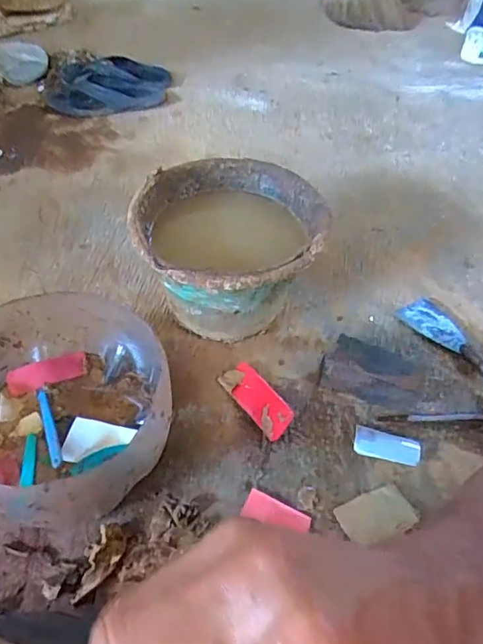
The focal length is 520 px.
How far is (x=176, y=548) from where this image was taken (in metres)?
0.536

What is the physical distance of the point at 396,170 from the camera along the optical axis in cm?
102.3

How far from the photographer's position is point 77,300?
59.9 cm

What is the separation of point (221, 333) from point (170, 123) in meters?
0.678

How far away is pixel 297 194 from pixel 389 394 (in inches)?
11.37

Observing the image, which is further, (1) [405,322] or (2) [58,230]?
(2) [58,230]

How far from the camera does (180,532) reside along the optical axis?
545mm

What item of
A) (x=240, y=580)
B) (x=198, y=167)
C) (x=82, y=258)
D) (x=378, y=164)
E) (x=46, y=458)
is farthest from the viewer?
(x=378, y=164)

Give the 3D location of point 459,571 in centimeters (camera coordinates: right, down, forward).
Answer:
(9.0, 10.3, 22.0)

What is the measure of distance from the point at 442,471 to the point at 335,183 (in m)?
0.575

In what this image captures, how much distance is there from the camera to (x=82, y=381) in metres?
0.639

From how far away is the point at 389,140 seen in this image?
1088 millimetres

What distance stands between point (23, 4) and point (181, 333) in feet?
4.264

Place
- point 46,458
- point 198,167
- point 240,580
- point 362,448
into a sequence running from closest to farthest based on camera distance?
1. point 240,580
2. point 46,458
3. point 362,448
4. point 198,167

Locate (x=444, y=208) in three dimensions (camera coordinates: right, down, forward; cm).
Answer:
(36.9, -20.6, 94.6)

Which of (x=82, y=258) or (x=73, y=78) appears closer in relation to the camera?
(x=82, y=258)

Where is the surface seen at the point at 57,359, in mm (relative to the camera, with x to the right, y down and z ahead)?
(-233, 48, 649)

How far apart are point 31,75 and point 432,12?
115.9 cm

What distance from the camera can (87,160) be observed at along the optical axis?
103.7 centimetres

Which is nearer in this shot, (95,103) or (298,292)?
(298,292)

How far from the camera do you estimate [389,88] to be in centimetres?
129.9

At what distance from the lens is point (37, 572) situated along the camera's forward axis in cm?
51.0

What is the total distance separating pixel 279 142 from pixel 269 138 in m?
0.038
